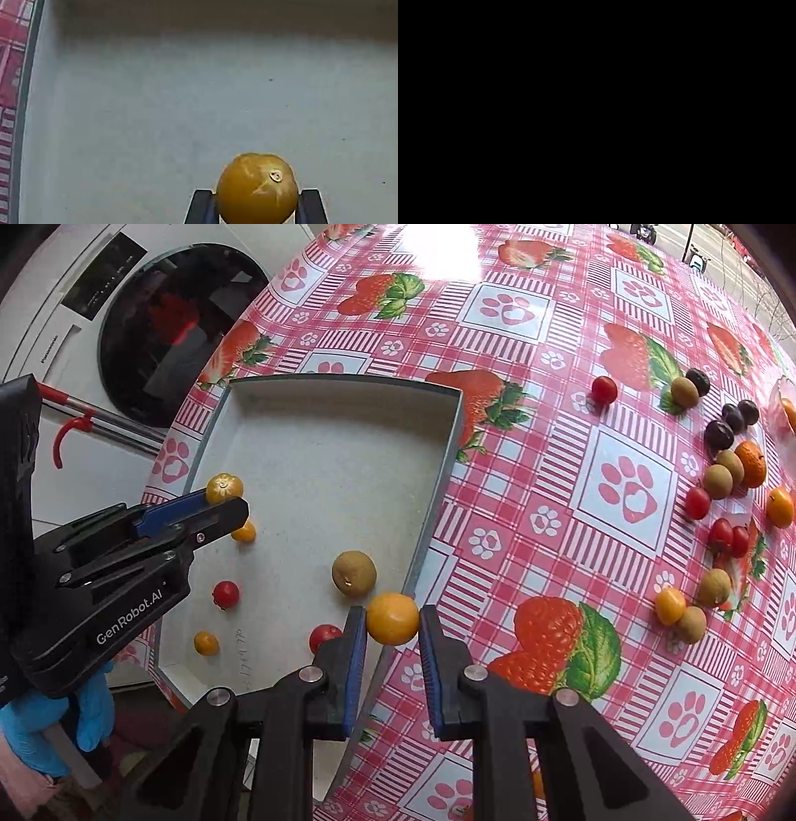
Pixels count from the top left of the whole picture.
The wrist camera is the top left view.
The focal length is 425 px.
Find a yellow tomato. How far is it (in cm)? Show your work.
Location: (257, 192)
Opposite edges: (216, 190), (297, 196)
Size in pixels = √((297 − 216)² + (196 − 190)²) = 81 px
Actual size ≈ 2.3 cm
Distance = focal length × actual size ÷ size in pixels = 425 × 2.3 ÷ 81 = 12.1 cm
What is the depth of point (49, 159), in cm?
17.6
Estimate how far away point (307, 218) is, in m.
0.11
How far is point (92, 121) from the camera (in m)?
0.18
